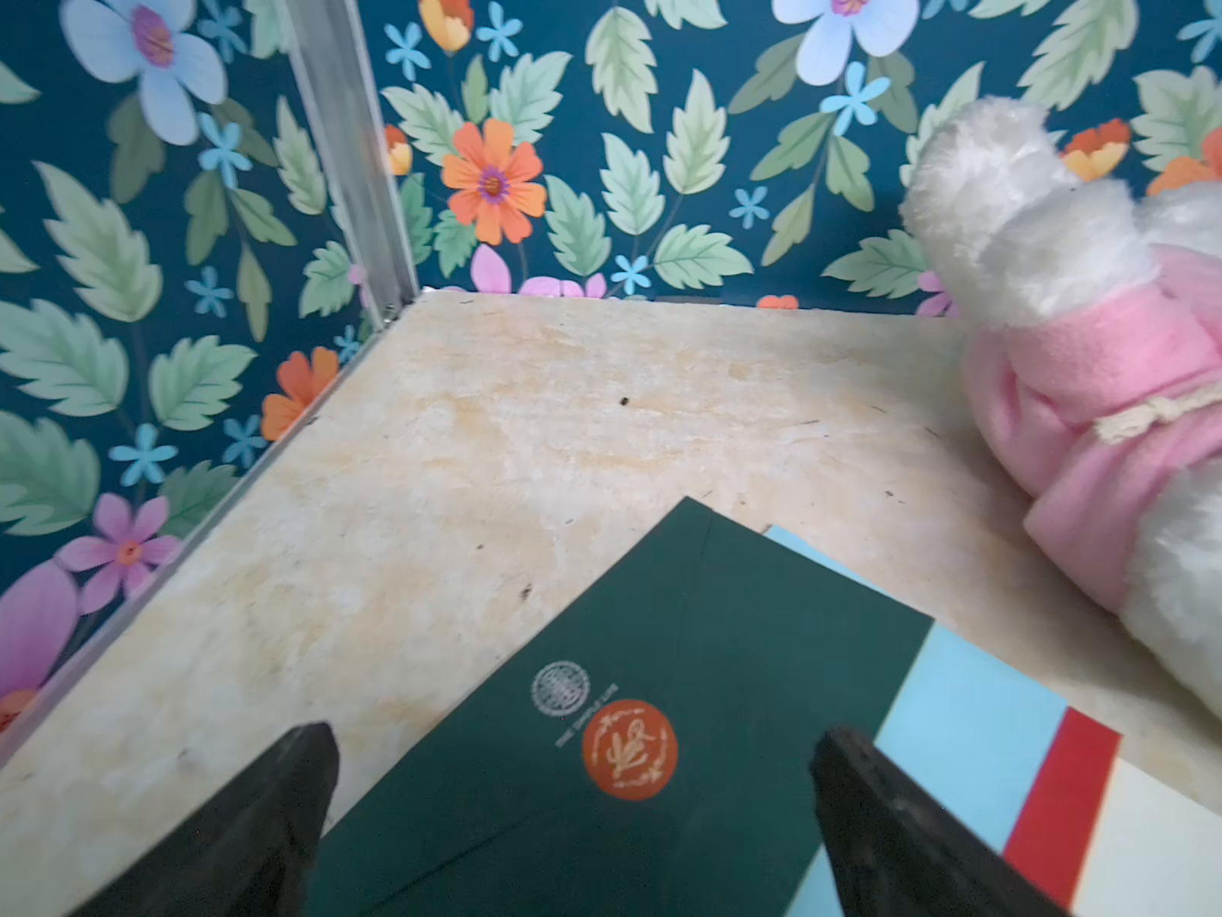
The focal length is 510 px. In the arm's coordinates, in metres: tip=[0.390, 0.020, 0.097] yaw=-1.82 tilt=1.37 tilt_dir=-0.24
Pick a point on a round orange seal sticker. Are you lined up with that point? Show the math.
Round orange seal sticker: pixel (631, 746)
Spot straight below the gripper: (587, 892)
Offset right in the image ~ 0.015 m
Offset up in the image ~ 0.037 m
Image right, in the arm's axes = (cos(yaw), sin(yaw)) = (cos(-1.82), sin(-1.82)) = (-0.247, -0.969)
Image up, in the arm's axes = (-sin(yaw), cos(yaw)) = (0.969, -0.247)
Move = offset right * image right + offset up * image up = 0.015 * (-0.247, -0.969) + 0.037 * (0.969, -0.247) = (0.032, -0.024) m
Target = tip + move = (0.390, 0.020) + (0.032, -0.024) = (0.422, -0.004) m
Length of the move = sqrt(0.032**2 + (-0.024)**2) = 0.040 m
Lined up (within 0.02 m)? 0.040 >= 0.02, so no
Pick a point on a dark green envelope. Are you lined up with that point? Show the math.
Dark green envelope: pixel (718, 628)
Spot straight below the gripper: (587, 892)
Offset right in the image ~ 0.053 m
Offset up in the image ~ 0.079 m
Image right, in the arm's axes = (cos(yaw), sin(yaw)) = (cos(-1.82), sin(-1.82)) = (-0.247, -0.969)
Image up, in the arm's axes = (-sin(yaw), cos(yaw)) = (0.969, -0.247)
Move = offset right * image right + offset up * image up = 0.053 * (-0.247, -0.969) + 0.079 * (0.969, -0.247) = (0.063, -0.071) m
Target = tip + move = (0.390, 0.020) + (0.063, -0.071) = (0.453, -0.051) m
Length of the move = sqrt(0.063**2 + (-0.071)**2) = 0.095 m
Lined up (within 0.02 m)? 0.095 >= 0.02, so no
